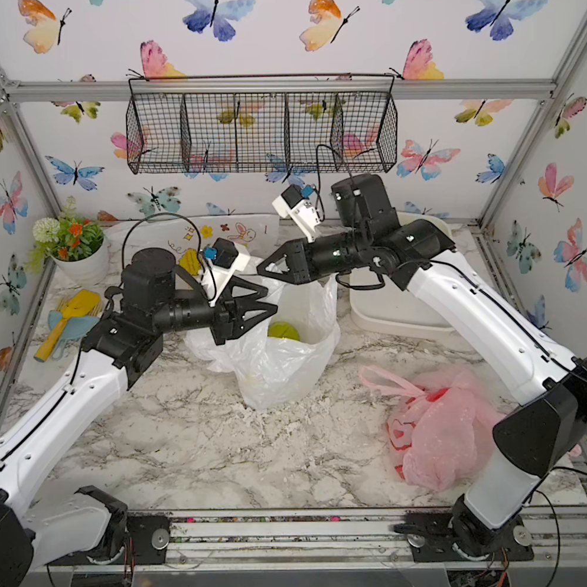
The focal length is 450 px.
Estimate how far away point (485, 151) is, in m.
1.098
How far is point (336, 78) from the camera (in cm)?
96.2
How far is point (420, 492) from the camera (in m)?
0.806
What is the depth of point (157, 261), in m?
0.578
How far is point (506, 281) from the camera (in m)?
1.165
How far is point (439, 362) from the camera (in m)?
0.970
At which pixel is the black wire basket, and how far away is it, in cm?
(186, 124), 99.7 cm
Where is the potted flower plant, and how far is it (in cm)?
(72, 243), 97.6 cm
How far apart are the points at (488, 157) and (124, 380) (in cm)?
103.0
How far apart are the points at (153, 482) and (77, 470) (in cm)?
14.7
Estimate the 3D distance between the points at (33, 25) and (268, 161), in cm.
56.9
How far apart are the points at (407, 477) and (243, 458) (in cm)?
29.4
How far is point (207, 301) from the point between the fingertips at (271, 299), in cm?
11.0
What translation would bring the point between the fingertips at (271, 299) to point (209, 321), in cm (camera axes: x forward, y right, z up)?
-5.5, -9.2, -2.8
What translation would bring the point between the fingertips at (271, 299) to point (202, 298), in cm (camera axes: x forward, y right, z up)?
-5.7, -10.2, 0.5
